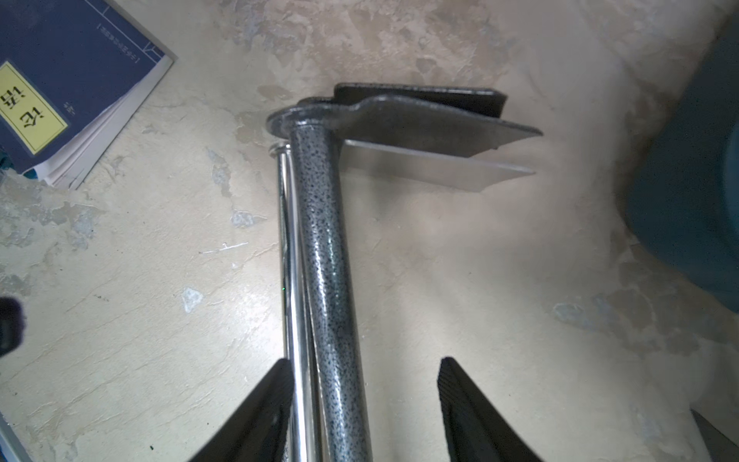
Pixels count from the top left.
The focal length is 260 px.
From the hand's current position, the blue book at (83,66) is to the left.
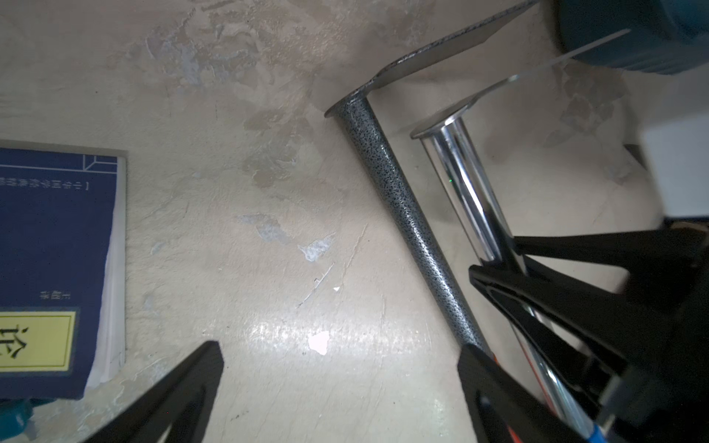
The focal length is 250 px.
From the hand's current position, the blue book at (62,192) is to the left.
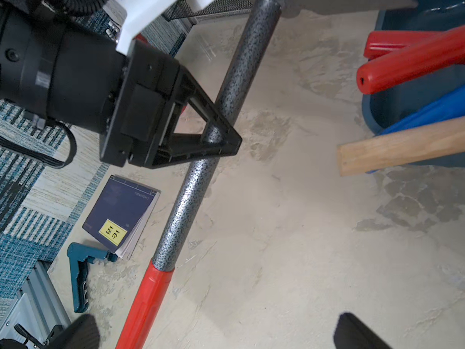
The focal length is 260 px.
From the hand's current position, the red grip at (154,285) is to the left.
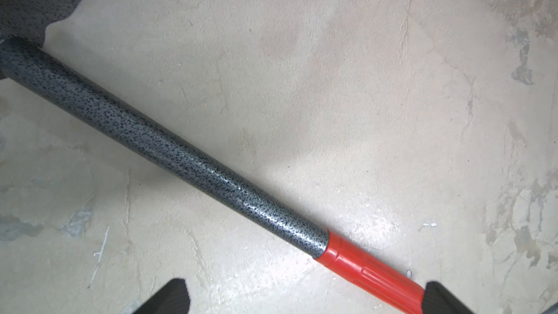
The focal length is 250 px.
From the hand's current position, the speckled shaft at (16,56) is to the left.
